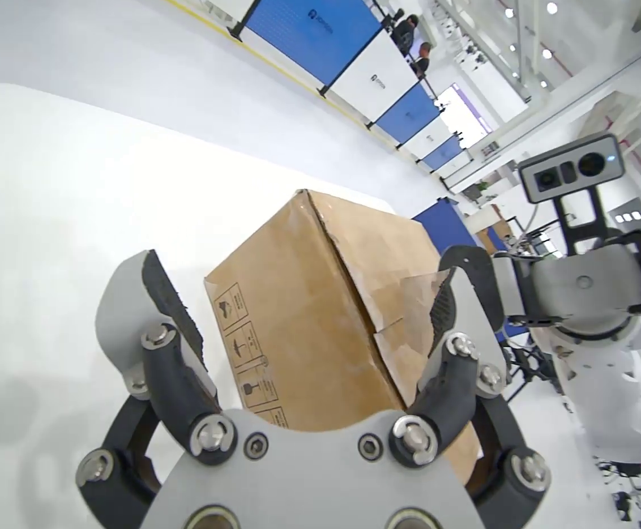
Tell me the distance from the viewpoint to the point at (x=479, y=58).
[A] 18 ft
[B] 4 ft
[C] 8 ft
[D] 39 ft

A

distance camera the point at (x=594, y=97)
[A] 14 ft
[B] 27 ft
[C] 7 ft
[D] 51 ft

A

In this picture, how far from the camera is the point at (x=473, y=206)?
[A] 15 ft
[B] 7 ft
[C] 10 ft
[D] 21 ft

D

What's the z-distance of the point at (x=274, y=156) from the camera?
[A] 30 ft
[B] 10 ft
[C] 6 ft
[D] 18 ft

C

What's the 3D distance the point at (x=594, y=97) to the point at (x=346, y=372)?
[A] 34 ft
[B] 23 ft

B

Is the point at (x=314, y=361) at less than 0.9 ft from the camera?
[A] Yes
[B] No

A

